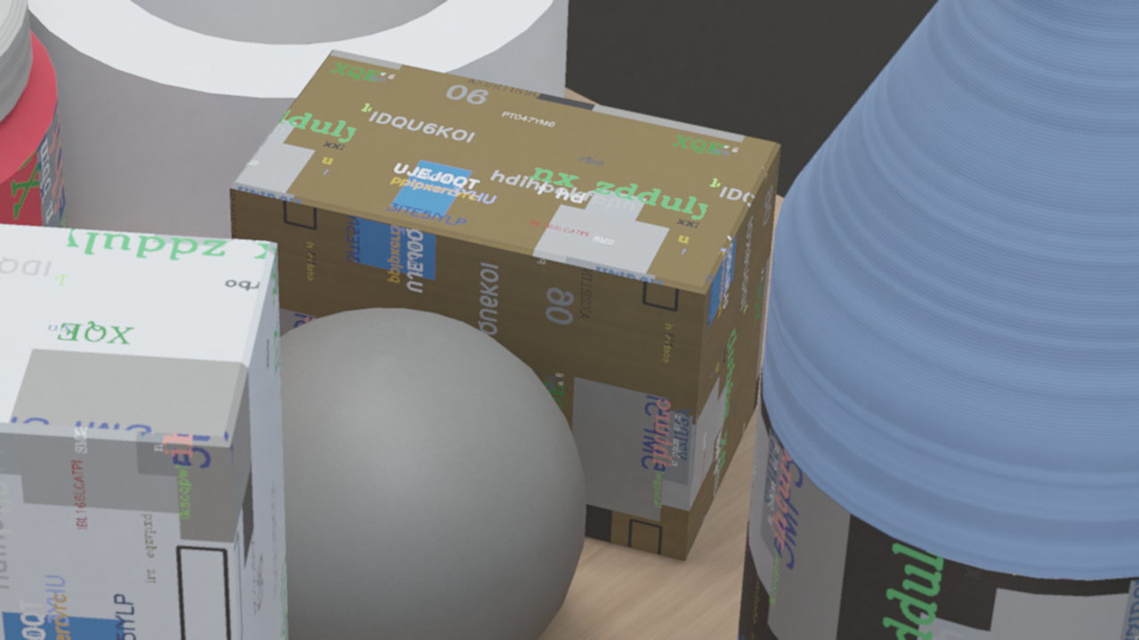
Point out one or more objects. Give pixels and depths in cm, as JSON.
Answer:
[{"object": "box", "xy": [540, 260], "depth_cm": 53.6}]

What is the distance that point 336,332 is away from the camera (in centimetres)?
50.9

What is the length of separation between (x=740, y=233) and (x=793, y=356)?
16.7 centimetres

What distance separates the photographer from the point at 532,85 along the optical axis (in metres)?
0.628

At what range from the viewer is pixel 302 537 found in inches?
19.41

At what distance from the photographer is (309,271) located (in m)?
0.554

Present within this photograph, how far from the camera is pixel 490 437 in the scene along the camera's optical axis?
1.638 feet

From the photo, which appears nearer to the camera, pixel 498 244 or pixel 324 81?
pixel 498 244

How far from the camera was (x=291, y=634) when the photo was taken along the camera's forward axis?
50.0 centimetres

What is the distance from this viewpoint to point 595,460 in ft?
1.832

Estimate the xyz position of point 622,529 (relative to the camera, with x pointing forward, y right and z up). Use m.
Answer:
(0.566, 0.009, -0.038)

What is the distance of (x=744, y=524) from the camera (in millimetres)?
575

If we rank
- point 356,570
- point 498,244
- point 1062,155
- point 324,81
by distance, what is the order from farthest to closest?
1. point 324,81
2. point 498,244
3. point 356,570
4. point 1062,155

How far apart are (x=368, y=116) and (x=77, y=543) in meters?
0.216

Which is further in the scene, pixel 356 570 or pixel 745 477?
pixel 745 477

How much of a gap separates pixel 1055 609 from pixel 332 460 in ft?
0.498

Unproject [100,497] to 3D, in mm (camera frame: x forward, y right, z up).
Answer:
(356, -53, -20)

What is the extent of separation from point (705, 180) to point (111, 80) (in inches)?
4.86
